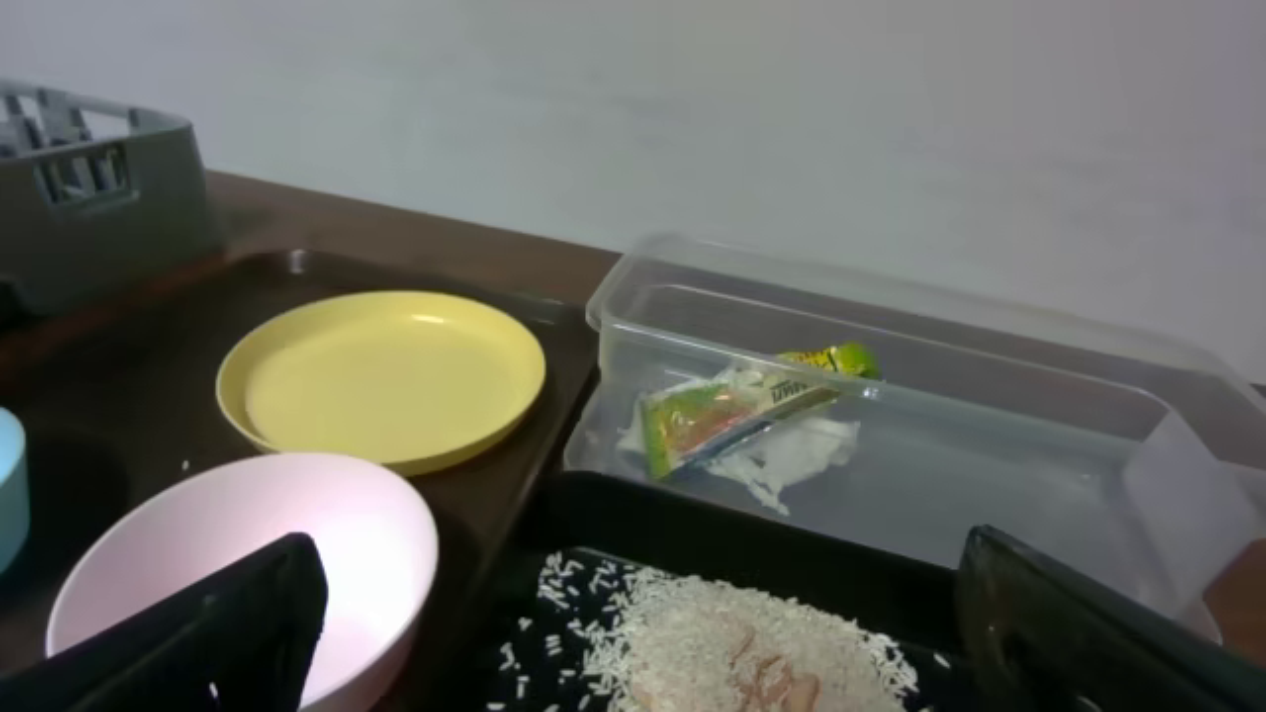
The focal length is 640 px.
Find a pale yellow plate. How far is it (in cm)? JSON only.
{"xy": [384, 376], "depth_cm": 40.1}
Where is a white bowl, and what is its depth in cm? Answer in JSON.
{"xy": [337, 497], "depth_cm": 27.0}
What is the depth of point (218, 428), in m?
0.348
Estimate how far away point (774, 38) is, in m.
0.506
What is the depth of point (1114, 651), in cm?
6.1
